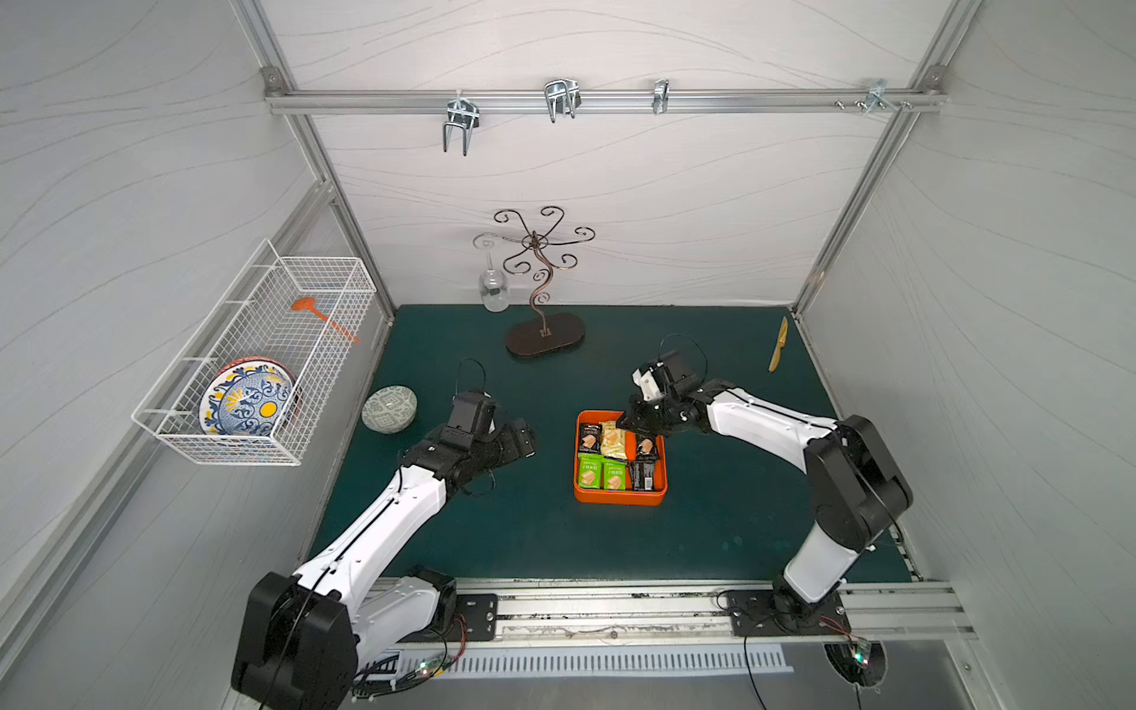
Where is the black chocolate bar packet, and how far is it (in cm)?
(643, 467), 90.0 cm
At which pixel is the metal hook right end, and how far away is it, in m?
(877, 95), 0.778 m
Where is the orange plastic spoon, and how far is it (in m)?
(302, 303), 0.791 m
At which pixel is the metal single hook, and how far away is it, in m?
(660, 102), 0.795 m
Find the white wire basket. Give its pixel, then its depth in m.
(258, 378), 0.633 m
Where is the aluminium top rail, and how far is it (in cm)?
(276, 100), 78.6 cm
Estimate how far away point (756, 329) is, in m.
1.192
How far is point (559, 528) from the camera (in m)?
0.853
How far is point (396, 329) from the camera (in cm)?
120.2
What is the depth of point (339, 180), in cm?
96.5
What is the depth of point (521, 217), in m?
0.968
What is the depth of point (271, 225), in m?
0.810
